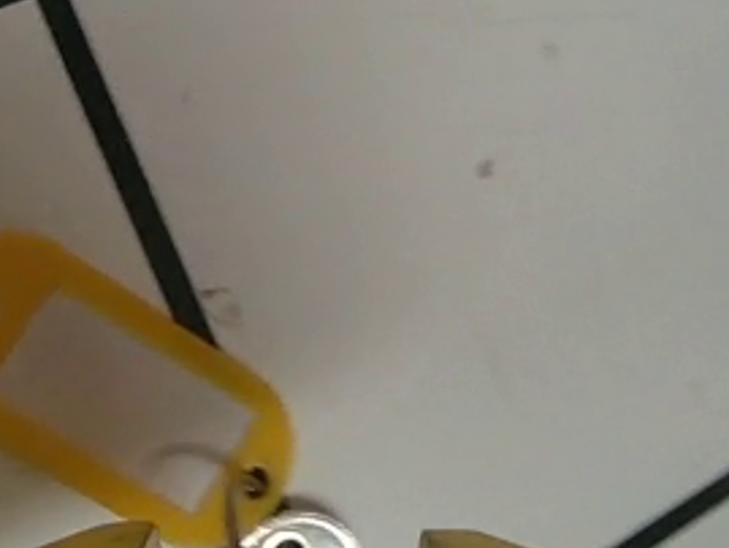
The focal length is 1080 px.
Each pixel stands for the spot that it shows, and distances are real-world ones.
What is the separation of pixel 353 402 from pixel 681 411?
1.99 inches

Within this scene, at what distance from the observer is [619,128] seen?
0.497ft

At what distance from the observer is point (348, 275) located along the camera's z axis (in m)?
0.136

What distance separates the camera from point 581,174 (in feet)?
0.490

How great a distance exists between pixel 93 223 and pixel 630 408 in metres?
0.079

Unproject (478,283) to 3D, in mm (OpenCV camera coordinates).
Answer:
(15, 1, 143)

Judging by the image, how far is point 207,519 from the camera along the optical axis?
12.8cm

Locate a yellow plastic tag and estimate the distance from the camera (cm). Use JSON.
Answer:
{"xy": [90, 383], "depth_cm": 12.3}

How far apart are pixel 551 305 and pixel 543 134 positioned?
23 mm

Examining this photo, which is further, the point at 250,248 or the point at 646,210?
the point at 646,210

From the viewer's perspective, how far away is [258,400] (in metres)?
0.131

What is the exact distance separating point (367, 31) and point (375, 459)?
5.4 centimetres

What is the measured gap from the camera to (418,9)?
0.454 ft

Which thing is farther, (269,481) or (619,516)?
(619,516)

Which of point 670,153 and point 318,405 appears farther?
point 670,153

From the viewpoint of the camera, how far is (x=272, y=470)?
0.132 metres

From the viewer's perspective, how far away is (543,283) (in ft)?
0.484

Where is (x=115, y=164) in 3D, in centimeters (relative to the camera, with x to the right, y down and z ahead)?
(-2.9, -1.3, 12.3)
